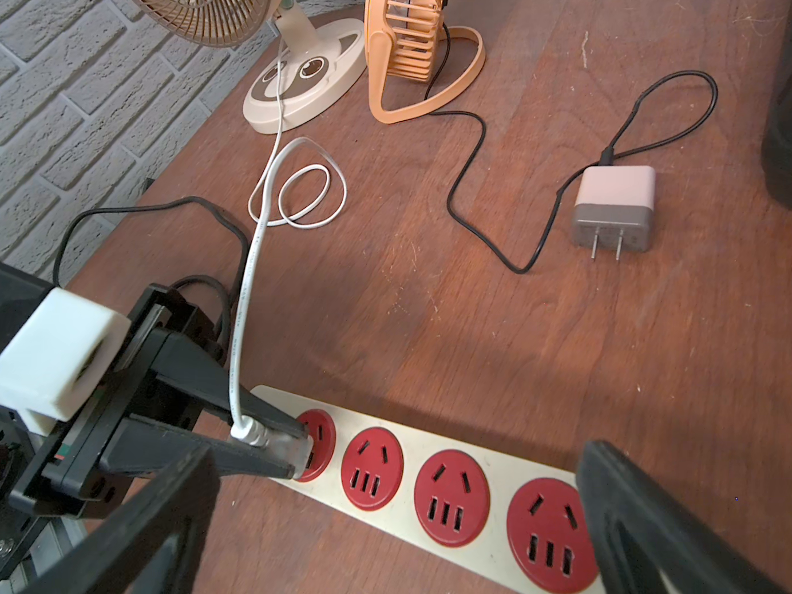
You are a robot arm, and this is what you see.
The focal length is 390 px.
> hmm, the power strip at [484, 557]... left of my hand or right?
right
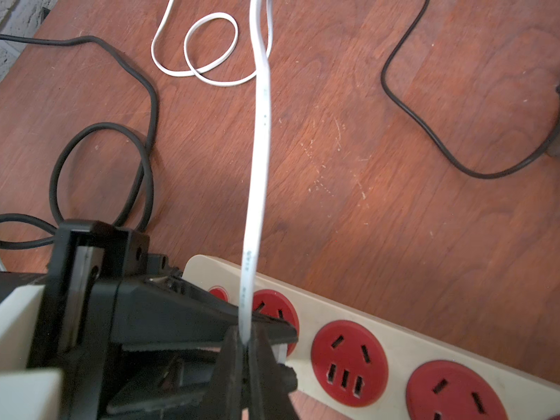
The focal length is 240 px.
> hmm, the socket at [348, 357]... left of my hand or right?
right
